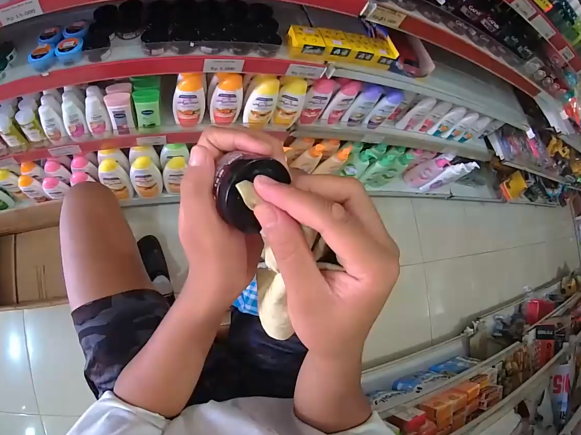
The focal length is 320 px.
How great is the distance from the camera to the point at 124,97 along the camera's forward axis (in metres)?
0.53

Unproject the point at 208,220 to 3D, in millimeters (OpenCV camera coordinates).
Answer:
(-49, 2, 185)

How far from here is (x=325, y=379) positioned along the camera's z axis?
0.765 feet

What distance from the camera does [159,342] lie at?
0.843 ft

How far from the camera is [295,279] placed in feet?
0.57

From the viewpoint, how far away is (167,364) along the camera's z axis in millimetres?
252

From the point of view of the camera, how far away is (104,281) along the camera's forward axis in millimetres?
368

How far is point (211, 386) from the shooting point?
38.3 centimetres

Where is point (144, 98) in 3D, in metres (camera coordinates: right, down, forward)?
(-0.287, -0.255, 0.565)

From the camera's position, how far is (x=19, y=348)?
1504mm

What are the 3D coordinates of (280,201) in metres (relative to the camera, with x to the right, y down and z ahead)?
(-0.005, -0.009, 0.169)

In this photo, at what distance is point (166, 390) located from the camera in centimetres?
25.8
